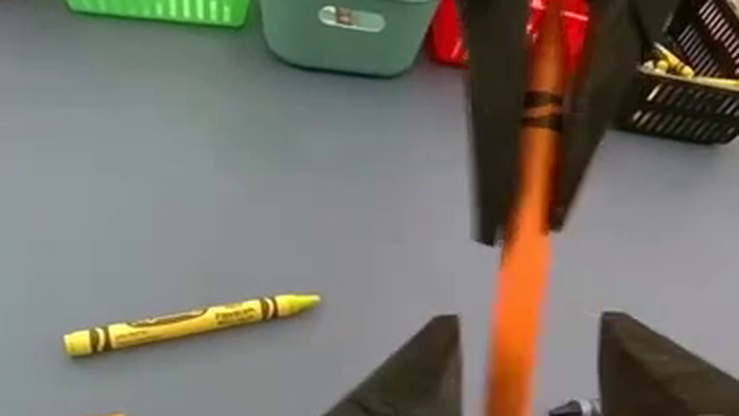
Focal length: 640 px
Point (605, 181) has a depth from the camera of 36.3 centimeters.
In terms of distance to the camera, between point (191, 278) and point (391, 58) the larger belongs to point (391, 58).
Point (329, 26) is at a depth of 35.6 centimeters.
